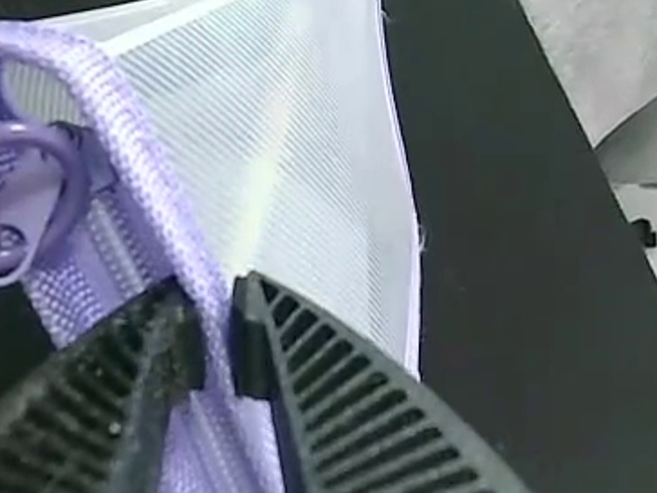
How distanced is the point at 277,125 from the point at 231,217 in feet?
0.135

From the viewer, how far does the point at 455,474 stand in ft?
0.304

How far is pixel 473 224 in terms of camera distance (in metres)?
0.366

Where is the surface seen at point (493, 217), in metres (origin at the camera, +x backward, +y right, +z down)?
(-0.379, 0.075, -0.013)

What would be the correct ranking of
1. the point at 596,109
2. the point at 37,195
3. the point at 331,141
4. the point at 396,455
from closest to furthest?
the point at 396,455
the point at 37,195
the point at 331,141
the point at 596,109

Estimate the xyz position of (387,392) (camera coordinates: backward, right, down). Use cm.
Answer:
(-10.4, 0.7, 1.8)

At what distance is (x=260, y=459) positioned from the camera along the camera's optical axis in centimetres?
14.3

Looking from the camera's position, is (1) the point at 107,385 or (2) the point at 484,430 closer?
(1) the point at 107,385

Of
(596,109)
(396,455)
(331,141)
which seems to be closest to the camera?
(396,455)

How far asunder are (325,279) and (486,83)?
7.45 inches

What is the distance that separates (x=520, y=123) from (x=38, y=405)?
14.13 inches

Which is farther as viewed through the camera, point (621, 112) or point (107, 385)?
point (621, 112)

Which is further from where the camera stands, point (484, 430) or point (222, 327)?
point (484, 430)

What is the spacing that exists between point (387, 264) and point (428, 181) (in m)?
0.073

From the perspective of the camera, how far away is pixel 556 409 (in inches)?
14.51

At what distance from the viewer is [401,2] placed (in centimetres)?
37.8

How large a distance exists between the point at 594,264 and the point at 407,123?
0.141 metres

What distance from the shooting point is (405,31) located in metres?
0.374

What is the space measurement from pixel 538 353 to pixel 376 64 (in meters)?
0.147

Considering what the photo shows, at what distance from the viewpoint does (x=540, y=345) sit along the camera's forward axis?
374mm

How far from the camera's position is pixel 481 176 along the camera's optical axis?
38.2 cm

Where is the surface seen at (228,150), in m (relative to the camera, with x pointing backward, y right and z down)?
(-0.240, -0.030, -0.028)

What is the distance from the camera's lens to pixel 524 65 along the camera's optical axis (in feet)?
1.446
